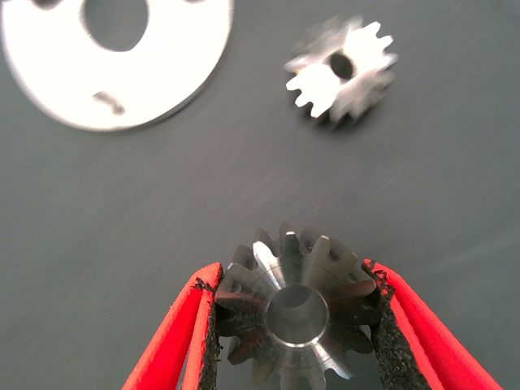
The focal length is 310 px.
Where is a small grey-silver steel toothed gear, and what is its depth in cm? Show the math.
Pixel: (296, 313)
Opposite edges: (224, 275), (372, 348)
Span in pixels = √((372 - 224)² + (348 - 275)²) = 165 px
True span ≈ 4.3 cm
Depth = focal length × true span / span in pixels = 310 × 4.3 / 165 = 8.1 cm
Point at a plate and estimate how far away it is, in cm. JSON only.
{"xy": [114, 61], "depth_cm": 18.8}
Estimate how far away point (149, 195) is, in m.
0.189
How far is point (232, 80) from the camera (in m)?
0.188
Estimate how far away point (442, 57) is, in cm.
17.4
